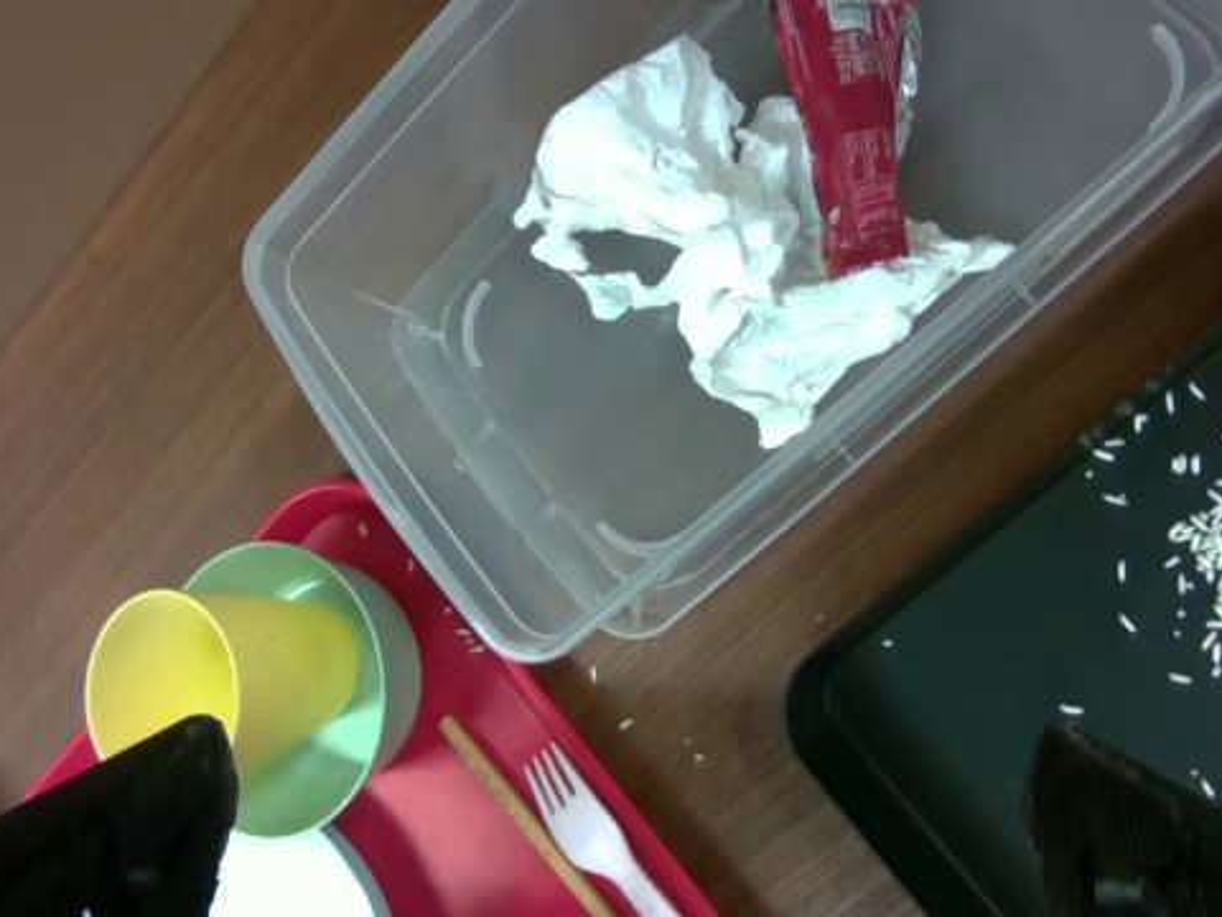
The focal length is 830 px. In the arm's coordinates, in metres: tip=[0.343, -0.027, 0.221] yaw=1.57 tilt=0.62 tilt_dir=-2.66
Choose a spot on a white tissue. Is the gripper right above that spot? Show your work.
White tissue: at (640, 174)
Spot straight below the gripper: (822, 614)
Offset right in the image ≈ -0.053 m
Offset up in the image ≈ 0.153 m
Image right, in the arm's axes = (cos(yaw), sin(yaw)) = (cos(1.57), sin(1.57)) = (0.001, 1.000)
Image up, in the arm's axes = (-sin(yaw), cos(yaw)) = (-1.000, 0.001)
Move = offset right × image right + offset up × image up = -0.053 × (0.001, 1.000) + 0.153 × (-1.000, 0.001) = (-0.153, -0.053) m
New position = tip + move = (0.343, -0.027) + (-0.153, -0.053) = (0.190, -0.080) m
Distance to move = √((-0.153)² + (-0.053)²) = 0.162 m
Lined up (within 0.02 m)? 0.162 ≥ 0.02, so no
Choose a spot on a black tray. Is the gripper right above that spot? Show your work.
Black tray: at (927, 696)
Spot straight below the gripper: (822, 614)
Offset right in the image ≈ 0.036 m
Offset up in the image ≈ -0.028 m
Image right, in the arm's axes = (cos(yaw), sin(yaw)) = (cos(1.57), sin(1.57)) = (0.001, 1.000)
Image up, in the arm's axes = (-sin(yaw), cos(yaw)) = (-1.000, 0.001)
Move = offset right × image right + offset up × image up = 0.036 × (0.001, 1.000) + (-0.028) × (-1.000, 0.001) = (0.028, 0.036) m
New position = tip + move = (0.343, -0.027) + (0.028, 0.036) = (0.371, 0.009) m
Distance to move = √(0.028² + 0.036²) = 0.046 m
Lined up (within 0.02 m)? 0.046 ≥ 0.02, so no
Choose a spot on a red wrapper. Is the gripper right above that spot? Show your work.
Red wrapper: at (836, 36)
Spot straight below the gripper: (822, 614)
Offset right in the image ≈ 0.013 m
Offset up in the image ≈ 0.209 m
Image right, in the arm's axes = (cos(yaw), sin(yaw)) = (cos(1.57), sin(1.57)) = (0.001, 1.000)
Image up, in the arm's axes = (-sin(yaw), cos(yaw)) = (-1.000, 0.001)
Move = offset right × image right + offset up × image up = 0.013 × (0.001, 1.000) + 0.209 × (-1.000, 0.001) = (-0.209, 0.013) m
New position = tip + move = (0.343, -0.027) + (-0.209, 0.013) = (0.134, -0.014) m
Distance to move = √((-0.209)² + 0.013²) = 0.209 m
Lined up (within 0.02 m)? 0.209 ≥ 0.02, so no
